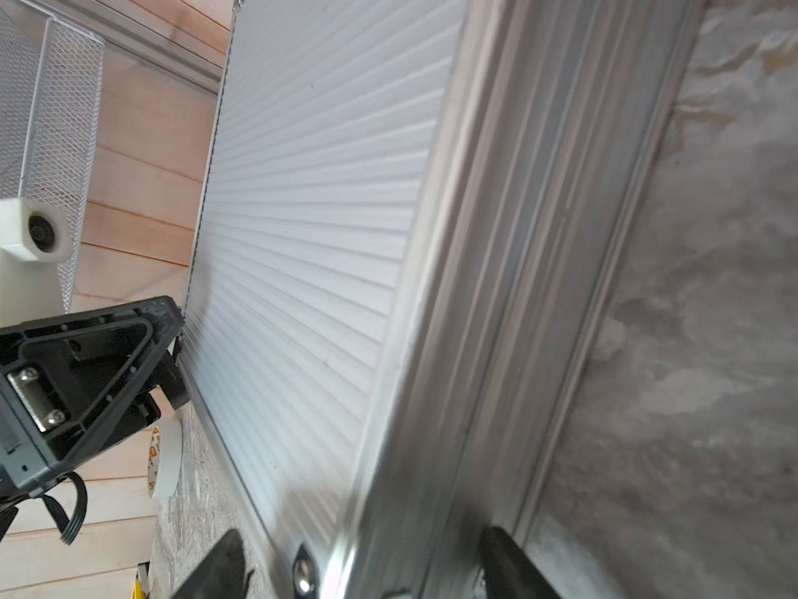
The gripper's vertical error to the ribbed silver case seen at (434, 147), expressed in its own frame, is 8.6 cm up.
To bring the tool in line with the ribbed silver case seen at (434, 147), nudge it right.
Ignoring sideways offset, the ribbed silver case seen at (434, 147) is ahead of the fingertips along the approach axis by 0.7 cm.
